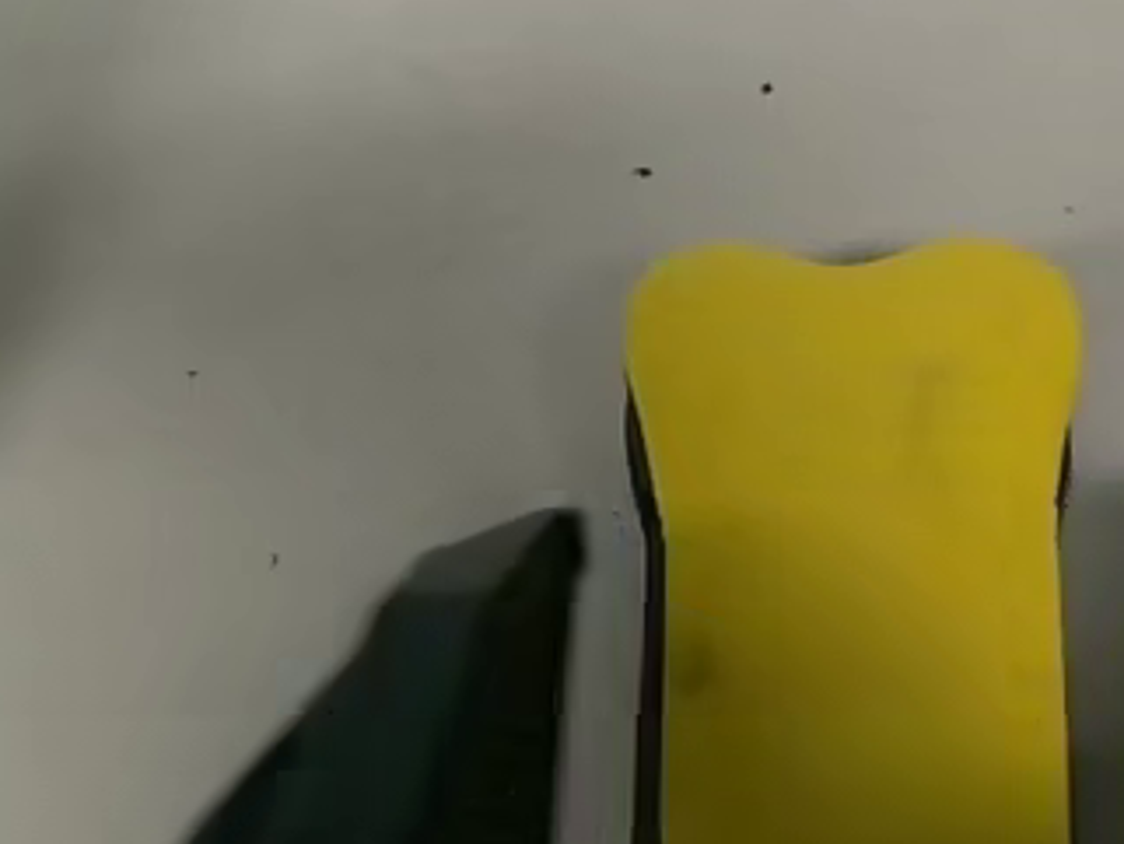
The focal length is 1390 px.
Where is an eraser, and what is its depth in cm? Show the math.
Location: (856, 730)
Edges: (642, 745), (1069, 745)
Size in the image = 1069 - 642 = 427 px
Real size ~ 2.8 cm
Distance = focal length * real size / size in the image = 1390 * 2.8 / 427 = 9.1 cm
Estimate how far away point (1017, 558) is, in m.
0.094
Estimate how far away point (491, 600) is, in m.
0.085
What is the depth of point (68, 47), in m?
0.130
